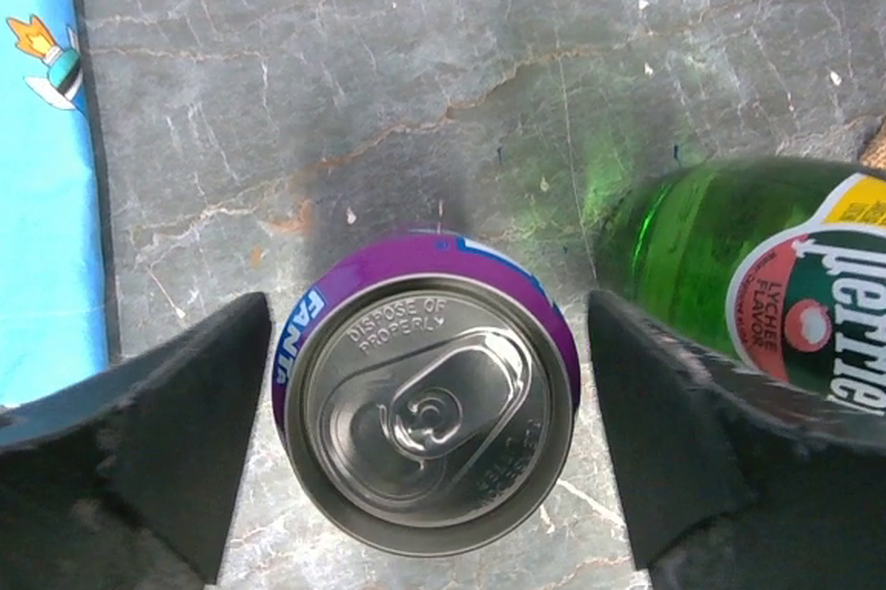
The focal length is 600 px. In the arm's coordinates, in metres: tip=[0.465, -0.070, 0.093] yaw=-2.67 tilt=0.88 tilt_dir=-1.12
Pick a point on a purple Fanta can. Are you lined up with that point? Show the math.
Purple Fanta can: at (427, 391)
Going straight down, the gripper lands at: (426, 305)
Offset right in the image ≈ -0.001 m
Offset up in the image ≈ -0.010 m
Image right, in the arm's axes = (cos(yaw), sin(yaw)) = (cos(-2.67), sin(-2.67)) = (-0.891, -0.454)
Image up, in the arm's axes = (-sin(yaw), cos(yaw)) = (0.454, -0.891)
Move = offset right × image right + offset up × image up = -0.001 × (-0.891, -0.454) + (-0.010) × (0.454, -0.891) = (-0.004, 0.009) m
New position = tip + move = (0.465, -0.070) + (-0.004, 0.009) = (0.461, -0.061) m
Distance to move = √((-0.004)² + 0.009²) = 0.010 m
Lined up (within 0.02 m)? 0.010 < 0.02, so yes
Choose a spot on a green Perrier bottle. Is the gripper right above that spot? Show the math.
Green Perrier bottle: at (750, 266)
Going straight down, the gripper lands at: (426, 305)
Offset right in the image ≈ 0.067 m
Offset up in the image ≈ 0.011 m
Image right, in the arm's axes = (cos(yaw), sin(yaw)) = (cos(-2.67), sin(-2.67)) = (-0.891, -0.454)
Image up, in the arm's axes = (-sin(yaw), cos(yaw)) = (0.454, -0.891)
Move = offset right × image right + offset up × image up = 0.067 × (-0.891, -0.454) + 0.011 × (0.454, -0.891) = (-0.055, -0.040) m
New position = tip + move = (0.465, -0.070) + (-0.055, -0.040) = (0.410, -0.110) m
Distance to move = √((-0.055)² + (-0.040)²) = 0.068 m
Lined up (within 0.02 m)? 0.068 ≥ 0.02, so no
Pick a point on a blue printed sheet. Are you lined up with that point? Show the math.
Blue printed sheet: at (5, 137)
Going straight down, the gripper lands at: (426, 305)
Offset right in the image ≈ -0.144 m
Offset up in the image ≈ 0.051 m
Image right, in the arm's axes = (cos(yaw), sin(yaw)) = (cos(-2.67), sin(-2.67)) = (-0.891, -0.454)
Image up, in the arm's axes = (-sin(yaw), cos(yaw)) = (0.454, -0.891)
Move = offset right × image right + offset up × image up = -0.144 × (-0.891, -0.454) + 0.051 × (0.454, -0.891) = (0.151, 0.020) m
New position = tip + move = (0.465, -0.070) + (0.151, 0.020) = (0.616, -0.050) m
Distance to move = √(0.151² + 0.020²) = 0.152 m
Lined up (within 0.02 m)? 0.152 ≥ 0.02, so no
